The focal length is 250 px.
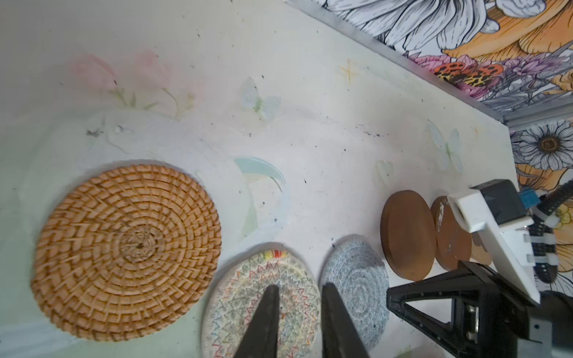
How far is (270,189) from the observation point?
9.47 inches

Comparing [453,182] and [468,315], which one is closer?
[468,315]

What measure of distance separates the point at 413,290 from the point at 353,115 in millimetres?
196

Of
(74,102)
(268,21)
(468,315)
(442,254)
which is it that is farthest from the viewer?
(442,254)

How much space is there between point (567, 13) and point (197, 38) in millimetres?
509

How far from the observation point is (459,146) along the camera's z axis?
0.454 meters

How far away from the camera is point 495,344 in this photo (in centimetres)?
19.5

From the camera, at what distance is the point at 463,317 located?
209 millimetres

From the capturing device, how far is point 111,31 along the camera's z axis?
0.623ft

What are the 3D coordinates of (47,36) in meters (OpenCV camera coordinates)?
(-0.162, -0.092, 0.172)

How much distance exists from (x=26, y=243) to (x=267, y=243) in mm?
156

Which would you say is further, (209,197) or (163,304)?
(209,197)

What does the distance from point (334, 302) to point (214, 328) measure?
151mm

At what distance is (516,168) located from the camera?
0.650 meters

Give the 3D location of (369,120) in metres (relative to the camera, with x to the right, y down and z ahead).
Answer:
(0.114, -0.076, 0.328)

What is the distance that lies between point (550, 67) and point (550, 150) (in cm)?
26.5

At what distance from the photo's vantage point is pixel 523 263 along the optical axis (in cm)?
19.9

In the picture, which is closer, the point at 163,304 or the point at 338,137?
the point at 163,304

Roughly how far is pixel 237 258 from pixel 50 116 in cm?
15.9

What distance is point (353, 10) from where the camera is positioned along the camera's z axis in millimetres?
338

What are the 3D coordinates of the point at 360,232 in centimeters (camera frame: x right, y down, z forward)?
(8.8, 5.8, 29.2)

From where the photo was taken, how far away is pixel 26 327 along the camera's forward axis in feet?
0.515

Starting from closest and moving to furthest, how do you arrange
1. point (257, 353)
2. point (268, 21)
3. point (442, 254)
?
point (257, 353)
point (268, 21)
point (442, 254)
